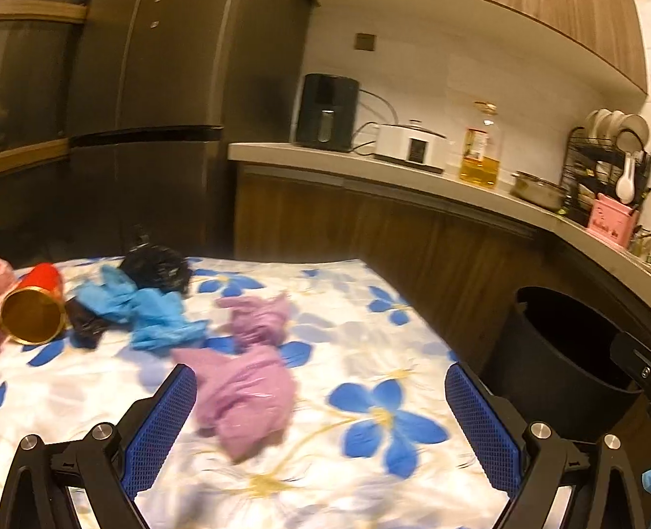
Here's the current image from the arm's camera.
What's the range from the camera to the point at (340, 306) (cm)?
39.0 cm
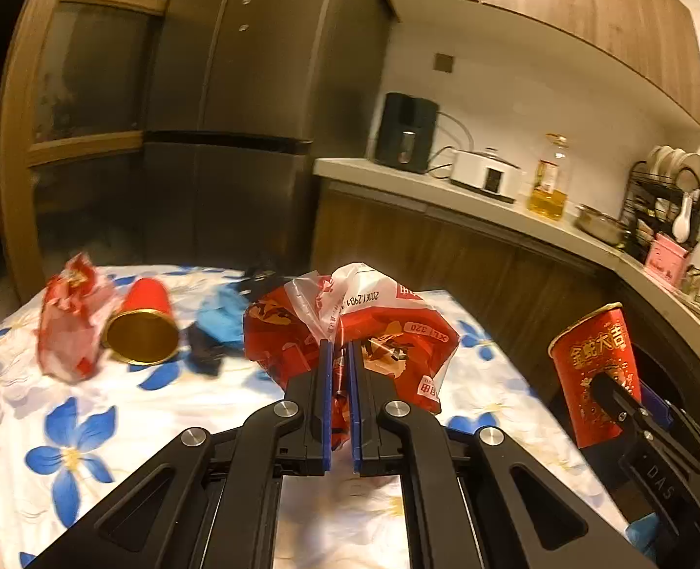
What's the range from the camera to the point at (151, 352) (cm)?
24.7 cm
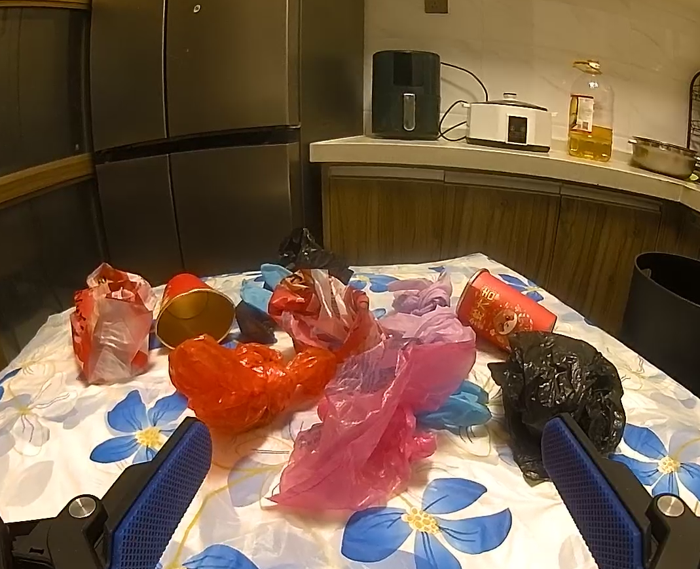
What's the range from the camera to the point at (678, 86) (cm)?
104.4 cm
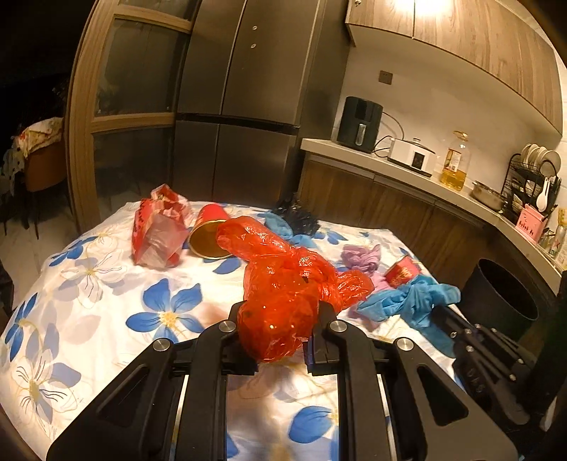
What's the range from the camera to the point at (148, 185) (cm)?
111.2 cm
